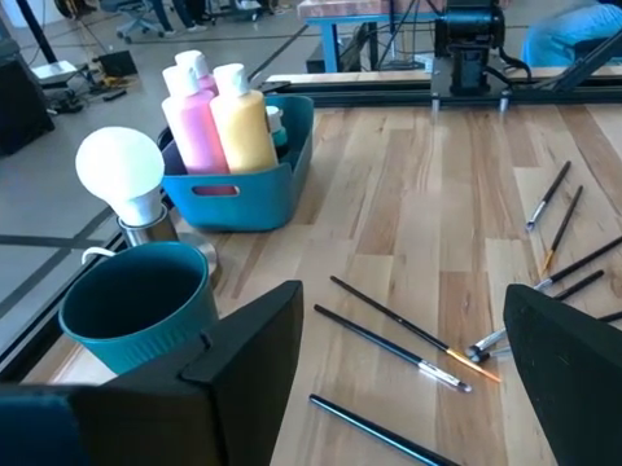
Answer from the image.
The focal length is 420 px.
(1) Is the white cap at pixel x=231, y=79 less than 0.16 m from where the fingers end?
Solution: No.
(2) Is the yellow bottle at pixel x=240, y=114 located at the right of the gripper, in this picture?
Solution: No.
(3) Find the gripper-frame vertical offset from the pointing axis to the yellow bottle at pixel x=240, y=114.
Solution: Move 3.0 cm up.
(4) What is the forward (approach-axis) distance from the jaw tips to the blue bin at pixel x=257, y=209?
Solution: Around 31.2 cm forward.
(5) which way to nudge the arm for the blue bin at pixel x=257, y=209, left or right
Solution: Left, judging by the image.
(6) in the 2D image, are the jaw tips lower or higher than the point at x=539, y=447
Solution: In the 2D image, the jaw tips appear higher than the point at x=539, y=447.
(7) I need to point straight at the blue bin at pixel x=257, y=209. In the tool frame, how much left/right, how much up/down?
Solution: The gripper should go 12.6 cm left and 6.4 cm down.
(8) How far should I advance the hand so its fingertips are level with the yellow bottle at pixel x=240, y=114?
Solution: 30.0 cm along the approach axis.
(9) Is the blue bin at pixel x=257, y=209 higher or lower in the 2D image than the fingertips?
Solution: In the 2D image, the blue bin at pixel x=257, y=209 appears higher than the fingertips.
